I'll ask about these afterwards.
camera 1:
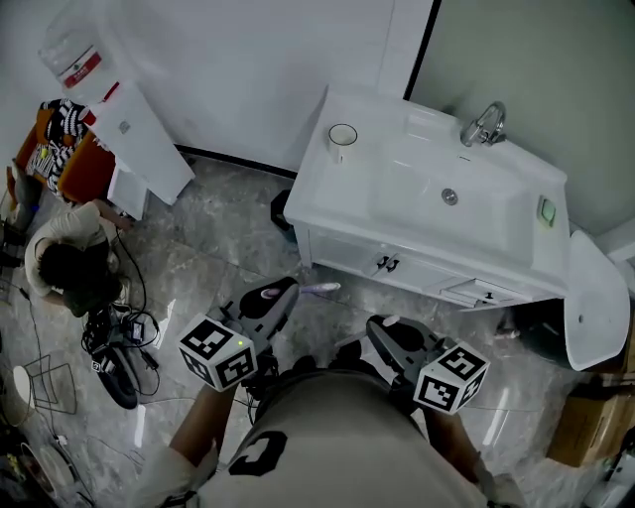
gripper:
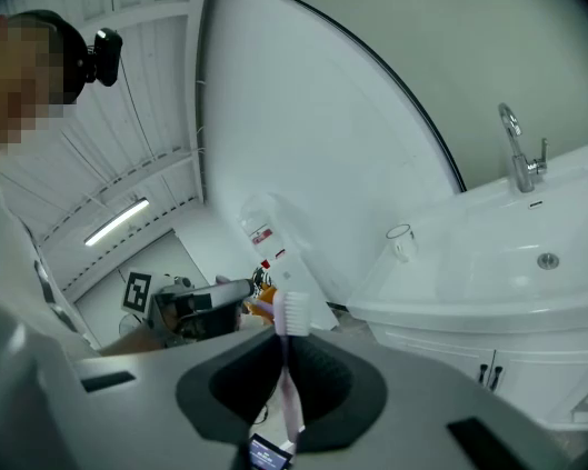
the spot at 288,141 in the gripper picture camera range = 97 cm
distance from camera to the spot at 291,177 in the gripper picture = 113 cm
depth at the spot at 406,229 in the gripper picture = 46 cm
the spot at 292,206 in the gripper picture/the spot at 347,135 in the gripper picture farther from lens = the spot at 292,206 in the gripper picture
